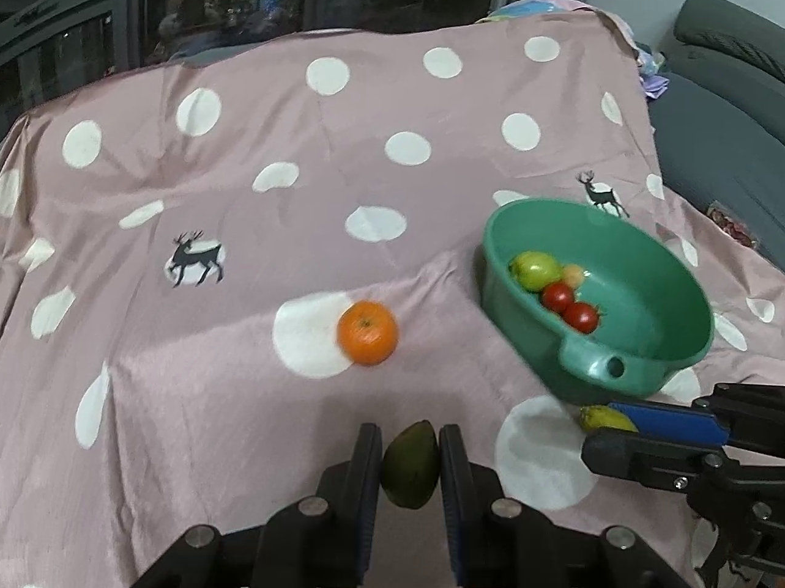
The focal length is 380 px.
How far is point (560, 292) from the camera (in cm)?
31.7
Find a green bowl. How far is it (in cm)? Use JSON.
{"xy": [656, 324], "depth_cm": 31.4}
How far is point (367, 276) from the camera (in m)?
0.340
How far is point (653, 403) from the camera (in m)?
0.131
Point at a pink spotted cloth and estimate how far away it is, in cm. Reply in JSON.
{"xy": [119, 407], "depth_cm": 19.5}
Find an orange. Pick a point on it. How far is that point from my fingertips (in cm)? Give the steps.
Where the fingertips would meet: pixel (413, 440), depth ≈ 13.1 cm
Orange: pixel (367, 327), depth ≈ 25.4 cm
Forward = object depth − fingertip depth = 25.4 − 13.1 = 12.3 cm
Right of the fingertips ≈ -3.2 cm
Down from the fingertips ≈ -4.5 cm
Straight-line distance = √(forward² + right² + down²) = √(12.3² + (-3.2)² + (-4.5)²) = 13.5 cm
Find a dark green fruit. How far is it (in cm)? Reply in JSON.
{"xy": [411, 462], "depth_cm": 10.8}
